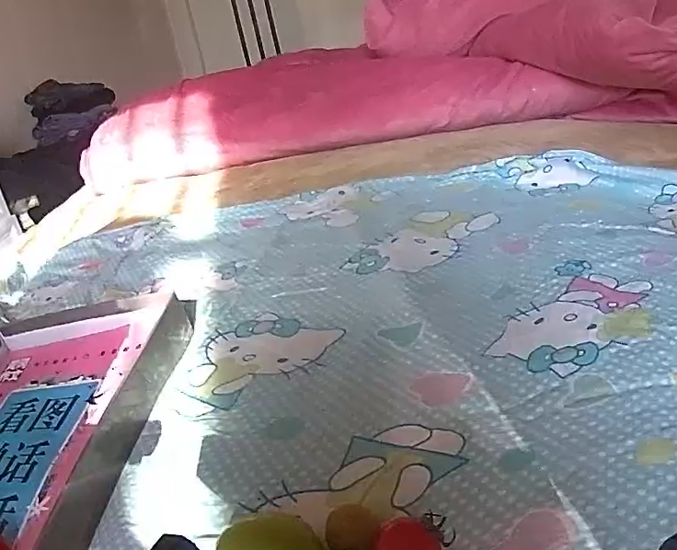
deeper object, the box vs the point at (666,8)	the point at (666,8)
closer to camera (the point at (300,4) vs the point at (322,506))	the point at (322,506)
